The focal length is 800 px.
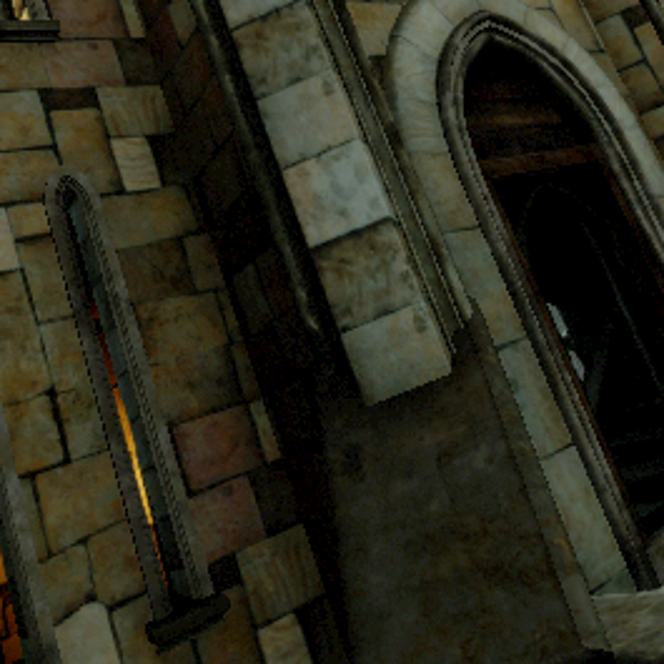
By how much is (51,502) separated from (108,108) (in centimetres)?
288

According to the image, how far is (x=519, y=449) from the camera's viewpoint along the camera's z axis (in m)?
3.65

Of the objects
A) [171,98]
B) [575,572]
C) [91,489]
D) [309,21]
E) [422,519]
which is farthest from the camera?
[171,98]

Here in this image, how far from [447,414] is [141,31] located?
4437 mm

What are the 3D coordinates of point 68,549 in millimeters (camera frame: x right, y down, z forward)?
(-1552, 1232, 5254)

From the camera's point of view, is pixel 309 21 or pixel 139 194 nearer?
pixel 309 21

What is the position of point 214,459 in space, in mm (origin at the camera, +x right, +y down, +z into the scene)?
(-784, 807, 5821)

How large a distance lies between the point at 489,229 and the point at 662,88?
268 centimetres

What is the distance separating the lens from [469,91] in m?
5.63

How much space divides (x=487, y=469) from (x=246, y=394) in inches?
108

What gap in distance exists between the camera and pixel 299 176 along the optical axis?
14.0 feet

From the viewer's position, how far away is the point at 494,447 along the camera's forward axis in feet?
12.2

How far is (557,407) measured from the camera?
4.91m

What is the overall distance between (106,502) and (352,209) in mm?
2556

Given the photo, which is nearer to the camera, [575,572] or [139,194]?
[575,572]

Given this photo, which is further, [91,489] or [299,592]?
[299,592]

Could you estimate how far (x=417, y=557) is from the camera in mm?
3568

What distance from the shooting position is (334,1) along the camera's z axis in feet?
14.6

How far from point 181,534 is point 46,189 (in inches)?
99.4

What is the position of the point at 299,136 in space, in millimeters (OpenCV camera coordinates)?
(-172, -1092, 4290)

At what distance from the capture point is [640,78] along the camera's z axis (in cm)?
645

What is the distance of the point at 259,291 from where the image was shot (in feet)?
19.0

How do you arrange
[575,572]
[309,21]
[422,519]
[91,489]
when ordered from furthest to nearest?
[91,489]
[309,21]
[422,519]
[575,572]
